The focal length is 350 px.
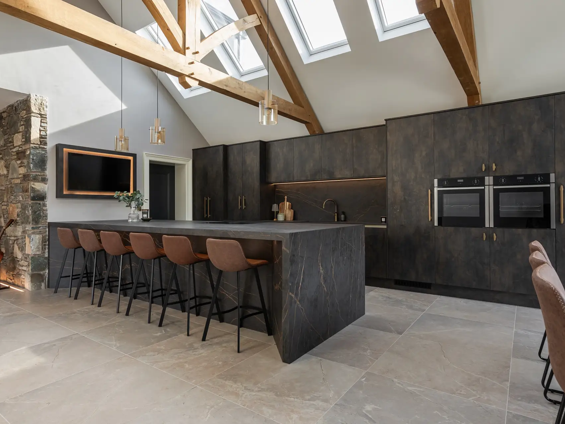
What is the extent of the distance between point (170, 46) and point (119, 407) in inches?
243

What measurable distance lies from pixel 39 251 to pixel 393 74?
18.1 ft

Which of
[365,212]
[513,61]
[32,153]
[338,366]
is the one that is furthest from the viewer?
[365,212]

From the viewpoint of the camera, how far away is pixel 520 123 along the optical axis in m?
3.99

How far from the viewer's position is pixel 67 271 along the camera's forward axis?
16.7 feet

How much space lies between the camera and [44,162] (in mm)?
4937

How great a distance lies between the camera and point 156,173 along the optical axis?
7.19m

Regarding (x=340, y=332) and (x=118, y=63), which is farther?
(x=118, y=63)

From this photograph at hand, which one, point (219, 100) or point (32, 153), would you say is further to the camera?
point (219, 100)

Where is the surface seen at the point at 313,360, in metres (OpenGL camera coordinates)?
(0.23, -1.11, -2.61)

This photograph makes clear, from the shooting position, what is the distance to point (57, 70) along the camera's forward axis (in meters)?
5.12

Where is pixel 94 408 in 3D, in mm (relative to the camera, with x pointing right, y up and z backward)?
(-1056, -1106, -1955)

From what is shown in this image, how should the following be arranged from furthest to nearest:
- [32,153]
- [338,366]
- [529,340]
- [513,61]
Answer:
[32,153] → [513,61] → [529,340] → [338,366]

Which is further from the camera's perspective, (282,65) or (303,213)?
(303,213)

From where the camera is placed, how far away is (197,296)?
366 cm

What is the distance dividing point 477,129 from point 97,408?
182 inches

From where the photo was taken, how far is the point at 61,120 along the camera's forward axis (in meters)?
5.18

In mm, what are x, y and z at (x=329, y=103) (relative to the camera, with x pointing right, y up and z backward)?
(763, 1743, -5620)

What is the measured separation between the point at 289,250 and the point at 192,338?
4.14 feet

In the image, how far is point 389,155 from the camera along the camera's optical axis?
4900 millimetres

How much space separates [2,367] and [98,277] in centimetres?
259

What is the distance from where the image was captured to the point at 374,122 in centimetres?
549

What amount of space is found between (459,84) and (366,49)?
130 centimetres
